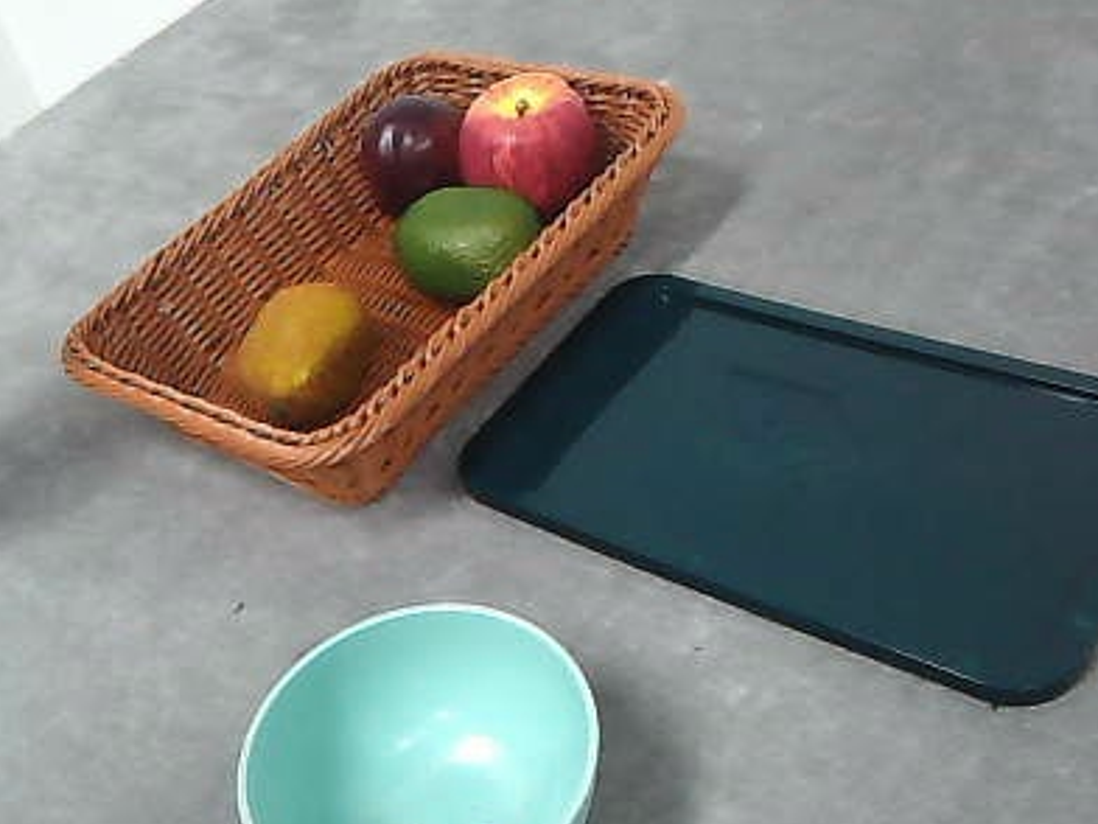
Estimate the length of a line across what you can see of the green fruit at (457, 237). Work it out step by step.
True size: about 6.3 cm
Opposite edges: (412, 283), (505, 190)
Size in pixels = sqrt((505 - 412)^2 + (283 - 190)^2) = 132 px
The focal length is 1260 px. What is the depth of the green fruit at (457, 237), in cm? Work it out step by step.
Distance = focal length * true size / size in pixels = 1260 * 6.3 / 132 = 60.1 cm
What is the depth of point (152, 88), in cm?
91.5
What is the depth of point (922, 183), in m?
0.633
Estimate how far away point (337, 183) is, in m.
0.689
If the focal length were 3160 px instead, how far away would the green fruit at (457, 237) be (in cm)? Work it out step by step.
Distance = focal length * true size / size in pixels = 3160 * 6.3 / 132 = 150.8 cm
